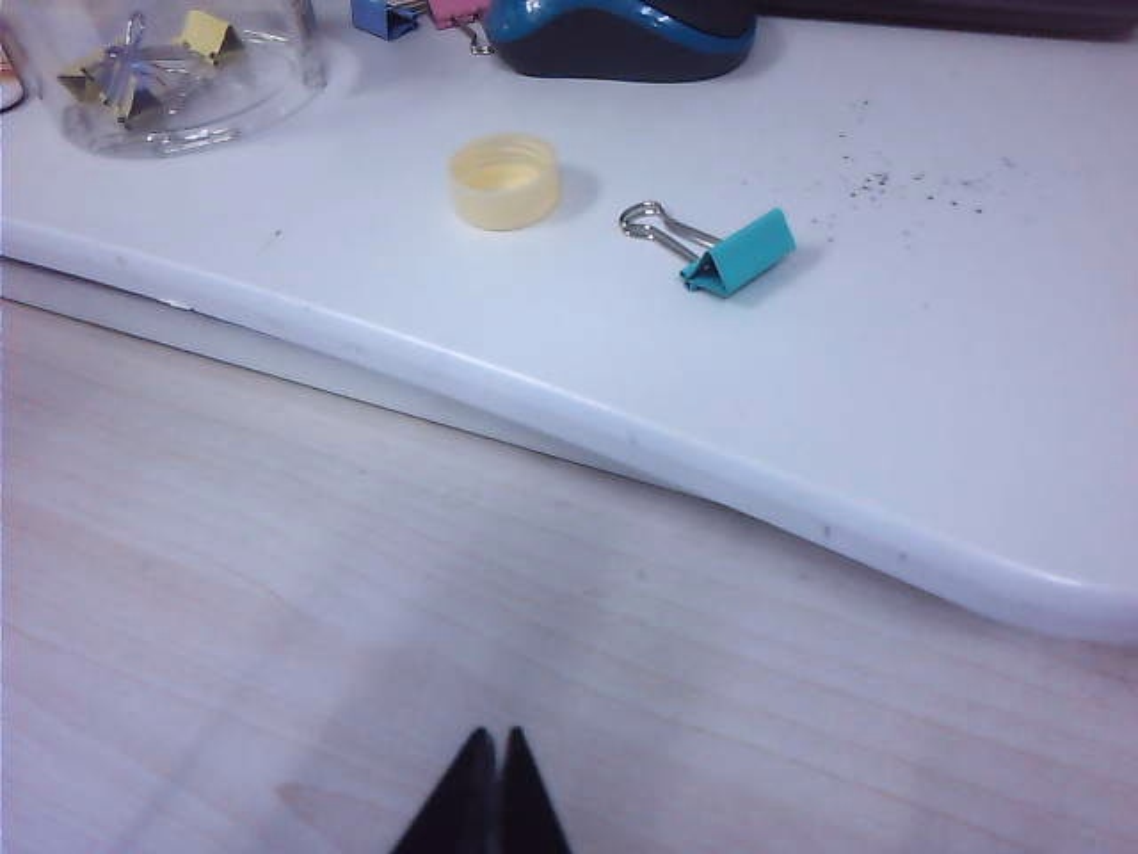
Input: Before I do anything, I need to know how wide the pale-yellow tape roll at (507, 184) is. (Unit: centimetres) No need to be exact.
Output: 3
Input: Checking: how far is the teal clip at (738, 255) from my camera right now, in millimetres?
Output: 199
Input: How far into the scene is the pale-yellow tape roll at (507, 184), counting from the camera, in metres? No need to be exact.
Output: 0.24
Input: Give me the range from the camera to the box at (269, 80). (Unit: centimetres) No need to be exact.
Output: 27
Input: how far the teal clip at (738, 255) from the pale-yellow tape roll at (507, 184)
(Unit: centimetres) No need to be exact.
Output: 8
